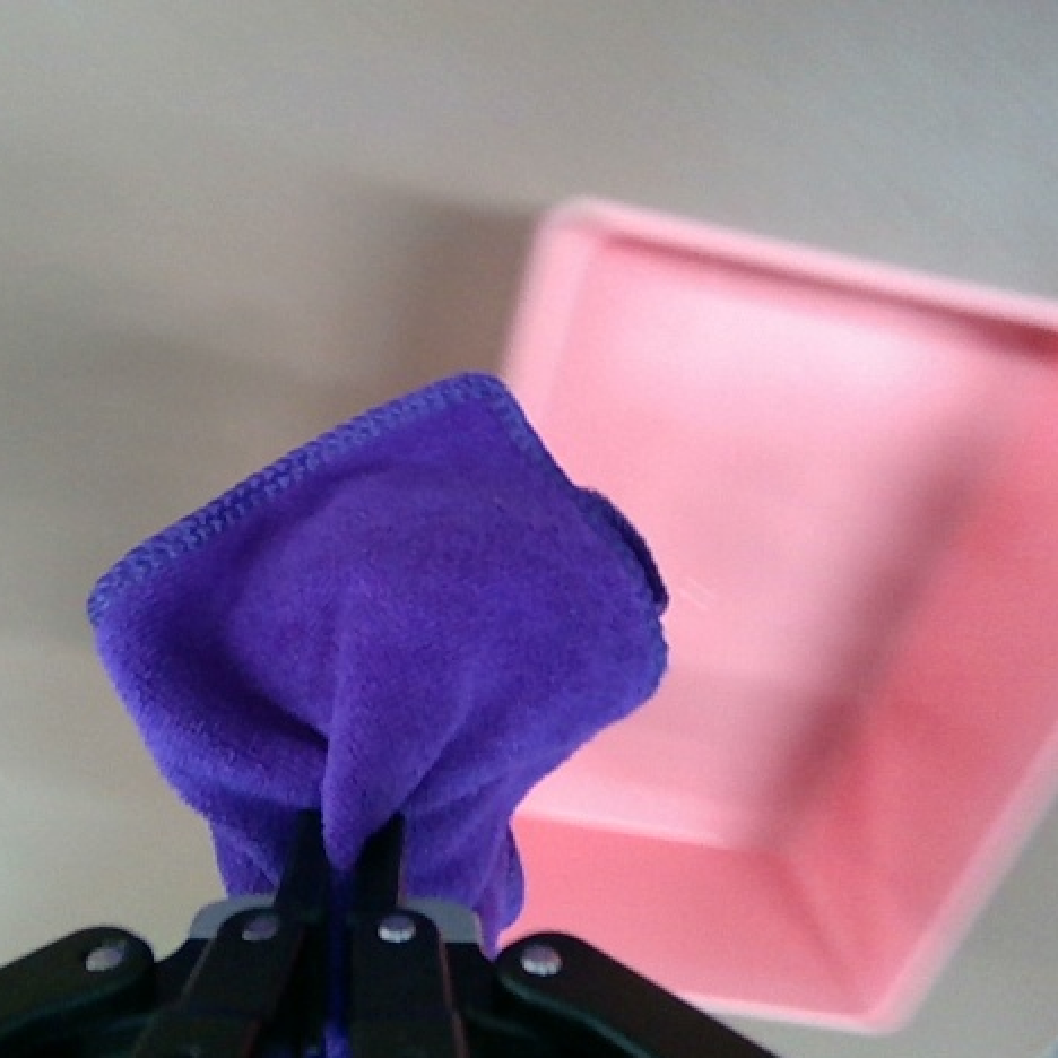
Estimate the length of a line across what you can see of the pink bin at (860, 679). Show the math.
Physical size: about 34.7 cm
Edges: (816, 254), (816, 1022)
Apparent size = 1022 - 254 = 768 px
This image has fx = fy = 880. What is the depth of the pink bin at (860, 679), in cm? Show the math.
Depth = focal length * physical size / apparent size = 880 * 34.7 / 768 = 39.8 cm
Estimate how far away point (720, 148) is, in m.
0.333
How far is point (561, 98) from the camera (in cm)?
32.7
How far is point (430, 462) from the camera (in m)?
0.169
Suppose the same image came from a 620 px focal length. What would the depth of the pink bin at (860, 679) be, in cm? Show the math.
Depth = focal length * physical size / apparent size = 620 * 34.7 / 768 = 28.0 cm
